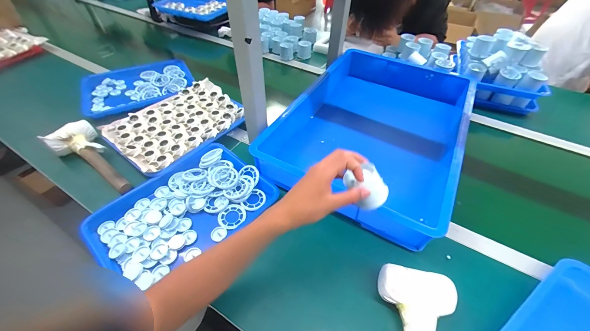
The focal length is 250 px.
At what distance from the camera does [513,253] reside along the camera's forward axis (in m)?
0.51

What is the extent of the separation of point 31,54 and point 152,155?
1.11m

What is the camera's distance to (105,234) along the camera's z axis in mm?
505

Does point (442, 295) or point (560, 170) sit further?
point (560, 170)

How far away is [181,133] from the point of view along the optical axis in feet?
2.21

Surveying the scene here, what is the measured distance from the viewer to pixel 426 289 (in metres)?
0.41

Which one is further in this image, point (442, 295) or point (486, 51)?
point (486, 51)

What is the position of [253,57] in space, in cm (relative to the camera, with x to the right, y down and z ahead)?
(-8.3, -21.7, 50.7)

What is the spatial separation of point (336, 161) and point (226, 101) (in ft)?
1.70

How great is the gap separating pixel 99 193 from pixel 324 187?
74.1cm

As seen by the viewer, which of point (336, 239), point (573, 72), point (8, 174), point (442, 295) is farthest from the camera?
point (8, 174)

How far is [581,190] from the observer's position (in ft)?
4.00

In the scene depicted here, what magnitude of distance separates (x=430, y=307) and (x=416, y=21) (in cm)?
111.5

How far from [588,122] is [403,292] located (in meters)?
1.12

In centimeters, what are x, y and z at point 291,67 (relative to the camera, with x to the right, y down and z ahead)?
(-1.6, -41.6, 107.9)

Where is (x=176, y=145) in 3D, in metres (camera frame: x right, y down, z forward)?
(-0.300, -0.050, 0.641)

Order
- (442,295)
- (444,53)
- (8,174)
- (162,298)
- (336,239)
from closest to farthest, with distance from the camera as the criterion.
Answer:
(162,298) < (442,295) < (336,239) < (444,53) < (8,174)

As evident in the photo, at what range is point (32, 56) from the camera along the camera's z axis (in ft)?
3.82

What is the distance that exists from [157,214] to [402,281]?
48.9cm

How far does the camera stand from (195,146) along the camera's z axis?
0.65 m

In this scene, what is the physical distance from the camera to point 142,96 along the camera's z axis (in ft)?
2.73

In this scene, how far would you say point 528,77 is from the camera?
29.60 inches
